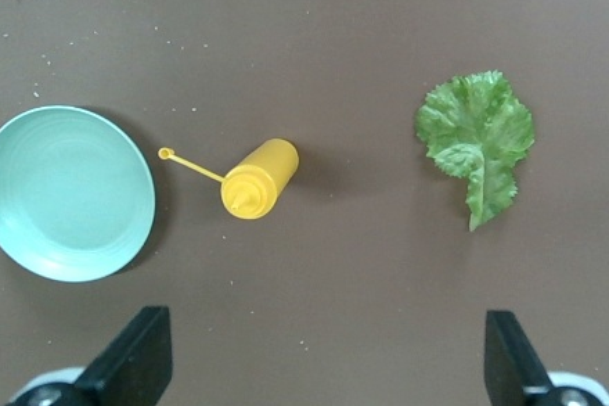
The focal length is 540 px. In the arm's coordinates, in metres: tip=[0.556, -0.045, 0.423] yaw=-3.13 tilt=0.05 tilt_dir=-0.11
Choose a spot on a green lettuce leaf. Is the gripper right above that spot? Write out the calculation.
Green lettuce leaf: pixel (476, 136)
Spot straight below the gripper: (376, 139)
Offset right in the picture ≈ 0.107 m
Offset up in the picture ≈ 0.004 m
Picture right, in the arm's axes = (cos(yaw), sin(yaw)) = (cos(-3.13), sin(-3.13)) = (-1.000, -0.012)
Picture up, in the arm's axes = (-sin(yaw), cos(yaw)) = (0.012, -1.000)
Move = offset right × picture right + offset up × picture up = 0.107 × (-1.000, -0.012) + 0.004 × (0.012, -1.000) = (-0.107, -0.005) m
Goal = tip + move = (0.556, -0.045) + (-0.107, -0.005) = (0.449, -0.050) m
Length of the move = √((-0.107)² + (-0.005)²) = 0.107 m
Lined up (within 0.02 m)? 0.107 ≥ 0.02, so no
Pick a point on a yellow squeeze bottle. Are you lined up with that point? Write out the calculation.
Yellow squeeze bottle: pixel (259, 179)
Spot straight below the gripper: (376, 139)
Offset right in the picture ≈ -0.093 m
Offset up in the picture ≈ -0.013 m
Picture right, in the arm's axes = (cos(yaw), sin(yaw)) = (cos(-3.13), sin(-3.13)) = (-1.000, -0.012)
Picture up, in the arm's axes = (-sin(yaw), cos(yaw)) = (0.012, -1.000)
Move = offset right × picture right + offset up × picture up = -0.093 × (-1.000, -0.012) + (-0.013) × (0.012, -1.000) = (0.093, 0.014) m
Goal = tip + move = (0.556, -0.045) + (0.093, 0.014) = (0.649, -0.031) m
Length of the move = √(0.093² + 0.014²) = 0.094 m
Lined up (within 0.02 m)? 0.094 ≥ 0.02, so no
